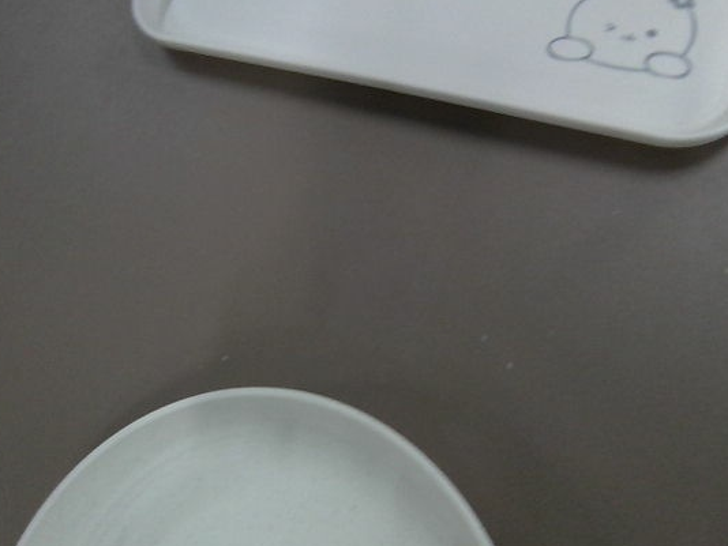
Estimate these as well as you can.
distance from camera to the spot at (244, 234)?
The spot at (244, 234) sits 30 centimetres from the camera.

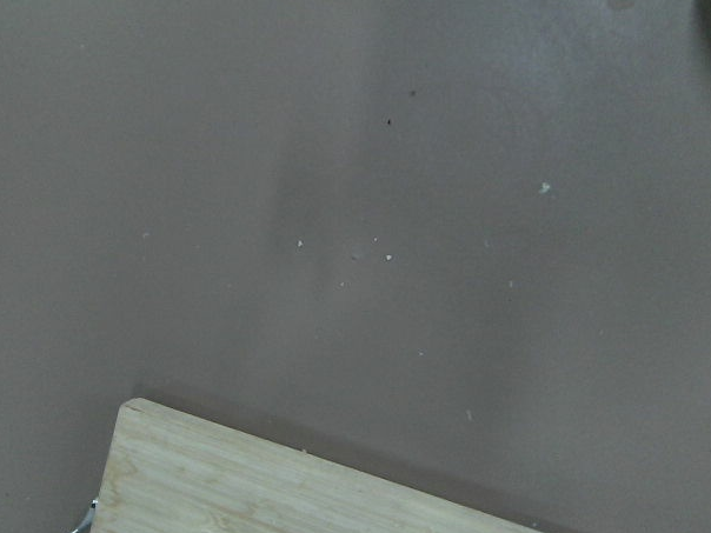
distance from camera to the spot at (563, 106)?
The spot at (563, 106) sits 29 centimetres from the camera.

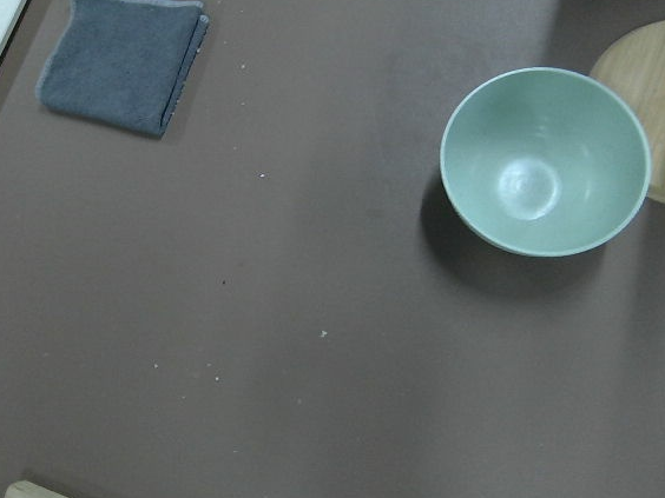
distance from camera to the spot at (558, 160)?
The spot at (558, 160) sits 41 centimetres from the camera.

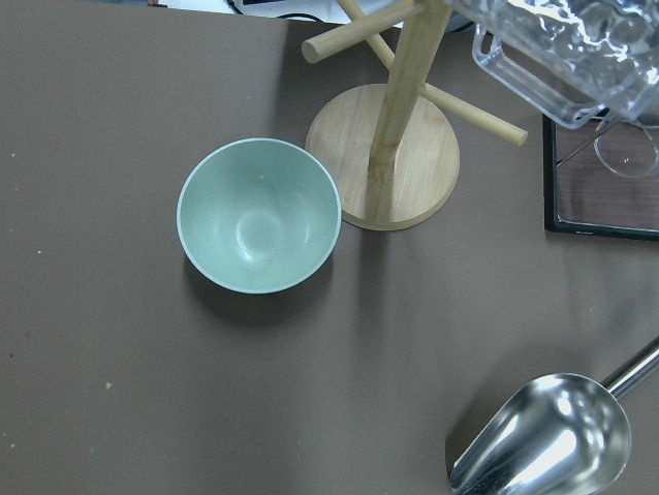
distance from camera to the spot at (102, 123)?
The spot at (102, 123) sits 47 centimetres from the camera.

